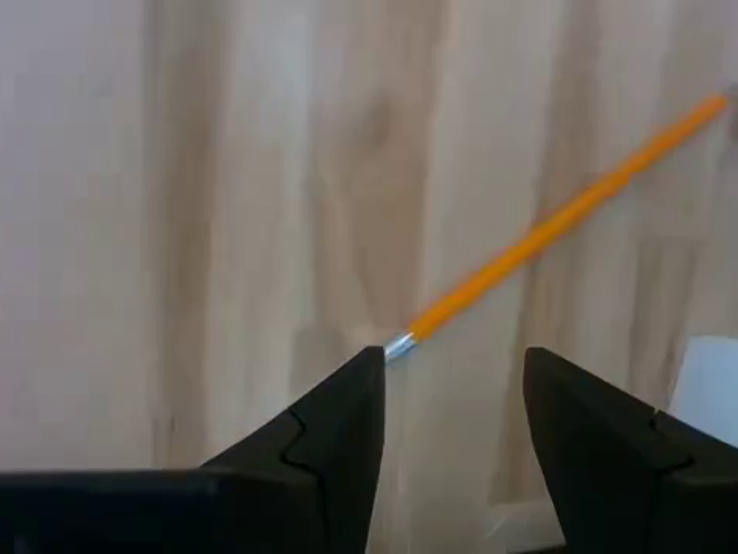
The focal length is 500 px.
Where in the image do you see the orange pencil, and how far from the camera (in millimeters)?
(561, 226), 184 millimeters

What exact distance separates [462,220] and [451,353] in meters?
0.050

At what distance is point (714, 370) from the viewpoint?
8.18 inches

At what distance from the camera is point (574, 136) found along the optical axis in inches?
7.03

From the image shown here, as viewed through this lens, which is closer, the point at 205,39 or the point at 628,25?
the point at 205,39

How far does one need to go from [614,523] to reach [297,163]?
126 millimetres

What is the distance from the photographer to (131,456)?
16.5 cm

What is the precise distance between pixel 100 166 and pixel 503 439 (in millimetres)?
173

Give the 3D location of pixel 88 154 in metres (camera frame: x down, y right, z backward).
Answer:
(-0.033, -0.076, -0.142)

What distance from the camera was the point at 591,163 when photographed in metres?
0.183

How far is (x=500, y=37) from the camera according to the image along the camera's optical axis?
163mm

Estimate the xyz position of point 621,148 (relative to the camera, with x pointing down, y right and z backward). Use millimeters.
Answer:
(-50, 98, -185)

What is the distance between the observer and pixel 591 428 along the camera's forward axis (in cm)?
7.2

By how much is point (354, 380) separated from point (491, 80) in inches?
4.86

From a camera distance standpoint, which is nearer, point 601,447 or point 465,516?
point 601,447

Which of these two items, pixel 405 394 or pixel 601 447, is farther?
pixel 405 394

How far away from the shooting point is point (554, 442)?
85 millimetres

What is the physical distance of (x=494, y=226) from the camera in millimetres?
178
